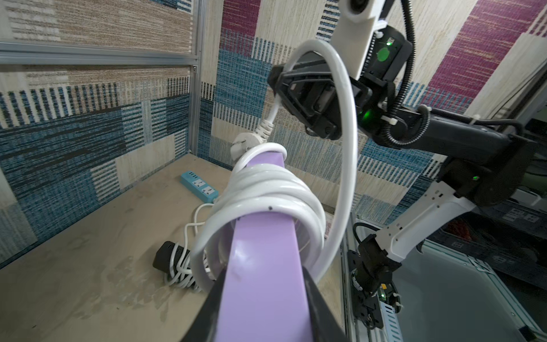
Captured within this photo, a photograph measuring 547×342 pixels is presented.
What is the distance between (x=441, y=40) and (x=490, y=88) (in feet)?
0.617

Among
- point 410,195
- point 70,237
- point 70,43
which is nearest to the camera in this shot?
point 70,43

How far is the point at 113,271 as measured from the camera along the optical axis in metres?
0.413

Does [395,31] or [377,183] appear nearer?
[395,31]

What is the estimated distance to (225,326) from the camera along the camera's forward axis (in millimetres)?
62

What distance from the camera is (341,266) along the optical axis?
60.2 cm

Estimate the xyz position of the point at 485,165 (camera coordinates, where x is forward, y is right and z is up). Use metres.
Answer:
(0.356, 0.372, 0.009)

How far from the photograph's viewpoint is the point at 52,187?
1.364ft

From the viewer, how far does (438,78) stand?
0.575 m

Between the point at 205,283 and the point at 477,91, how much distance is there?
81.5cm

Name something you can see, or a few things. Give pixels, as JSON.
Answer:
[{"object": "lilac plastic power strip", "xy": [260, 266]}]

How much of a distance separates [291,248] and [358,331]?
51.4 centimetres

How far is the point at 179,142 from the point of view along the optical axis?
0.805m

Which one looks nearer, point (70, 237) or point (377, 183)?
point (70, 237)

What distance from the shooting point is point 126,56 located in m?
0.449

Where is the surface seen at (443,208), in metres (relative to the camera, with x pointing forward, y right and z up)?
(0.401, 0.338, -0.069)

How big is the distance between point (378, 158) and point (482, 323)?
506 mm

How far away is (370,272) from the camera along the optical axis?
0.500 meters
